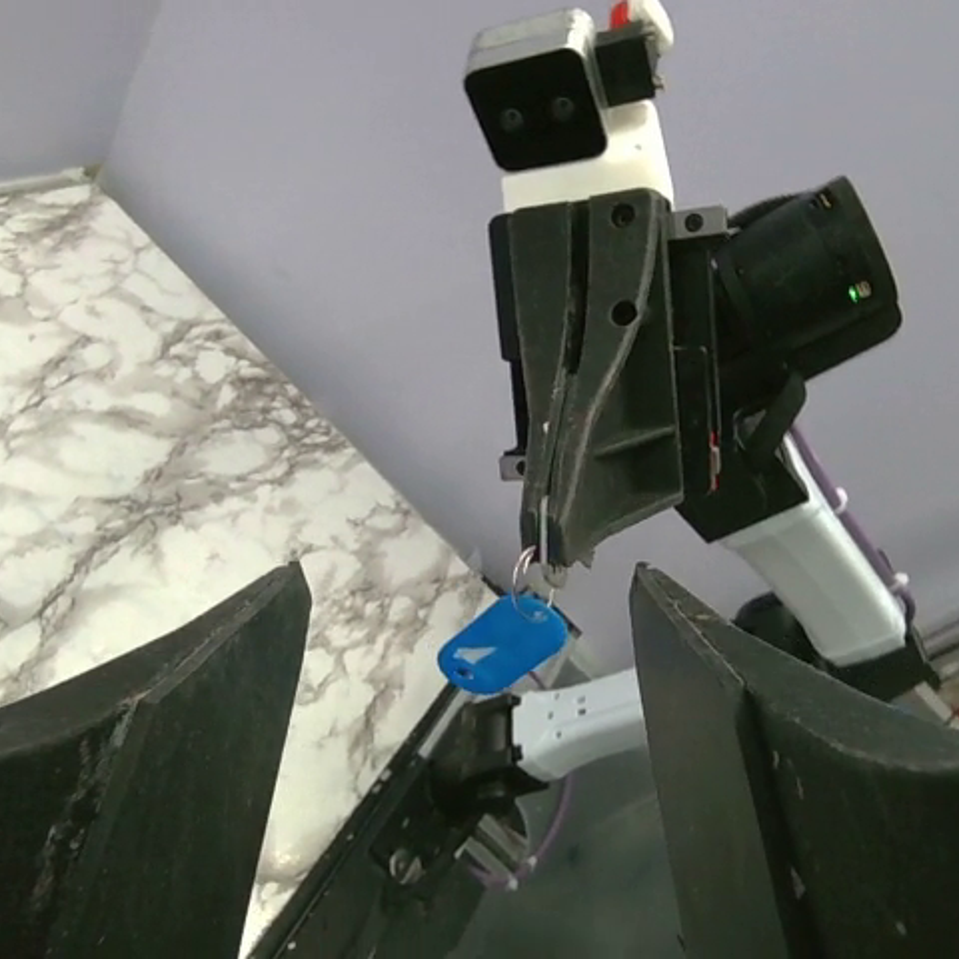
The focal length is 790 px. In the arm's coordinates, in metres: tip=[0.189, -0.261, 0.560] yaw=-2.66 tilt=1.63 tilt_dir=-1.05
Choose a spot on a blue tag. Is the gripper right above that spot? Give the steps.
Blue tag: at (516, 638)
Going straight down, the gripper lands: below the image
Offset right in the image ~ 0.042 m
Offset up in the image ~ 0.027 m
Image right, in the arm's axes = (cos(yaw), sin(yaw)) = (cos(-2.66), sin(-2.66)) = (-0.886, -0.463)
Image up, in the arm's axes = (-sin(yaw), cos(yaw)) = (0.463, -0.886)
Move = offset right * image right + offset up * image up = 0.042 * (-0.886, -0.463) + 0.027 * (0.463, -0.886) = (-0.025, -0.043) m
Goal = tip + move = (0.189, -0.261) + (-0.025, -0.043) = (0.164, -0.304) m
Distance to move = sqrt((-0.025)**2 + (-0.043)**2) = 0.050 m
Lined up (within 0.02 m)? 0.050 >= 0.02, so no
